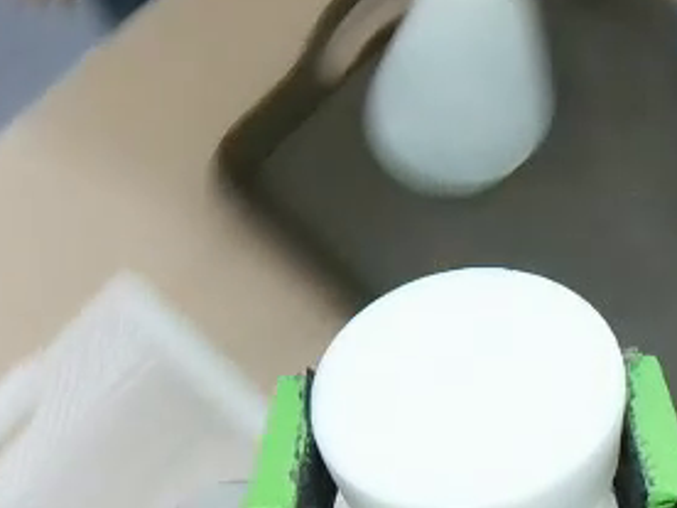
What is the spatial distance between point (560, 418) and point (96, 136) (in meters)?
0.461

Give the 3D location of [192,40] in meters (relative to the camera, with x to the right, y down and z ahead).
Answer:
(-0.096, -0.136, 0.559)

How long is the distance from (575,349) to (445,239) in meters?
0.370

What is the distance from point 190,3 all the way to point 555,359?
487 mm

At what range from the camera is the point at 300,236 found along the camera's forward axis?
502 millimetres

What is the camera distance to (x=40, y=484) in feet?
1.540

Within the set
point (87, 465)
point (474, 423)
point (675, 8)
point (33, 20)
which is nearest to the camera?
point (474, 423)

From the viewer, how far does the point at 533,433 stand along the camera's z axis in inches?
4.99

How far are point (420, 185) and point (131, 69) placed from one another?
0.201 meters

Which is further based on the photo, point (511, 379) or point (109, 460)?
point (109, 460)

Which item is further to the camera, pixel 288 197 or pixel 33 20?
pixel 33 20

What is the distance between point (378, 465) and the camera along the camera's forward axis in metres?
0.128

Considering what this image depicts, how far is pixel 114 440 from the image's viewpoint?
477mm

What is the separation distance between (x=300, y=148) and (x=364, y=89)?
0.055 m

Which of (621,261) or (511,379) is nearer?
(511,379)

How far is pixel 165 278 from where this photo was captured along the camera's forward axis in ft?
1.667

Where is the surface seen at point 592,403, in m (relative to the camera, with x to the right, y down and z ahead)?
(0.037, 0.023, 0.128)

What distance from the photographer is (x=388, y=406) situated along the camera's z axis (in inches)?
5.34

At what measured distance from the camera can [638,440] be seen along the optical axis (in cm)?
12.2

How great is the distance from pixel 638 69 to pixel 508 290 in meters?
0.438

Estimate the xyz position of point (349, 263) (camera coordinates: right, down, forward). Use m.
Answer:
(0.006, 0.006, 0.502)

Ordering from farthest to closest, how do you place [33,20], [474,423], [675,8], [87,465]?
[33,20]
[675,8]
[87,465]
[474,423]

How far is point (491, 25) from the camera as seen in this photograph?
39.4 cm
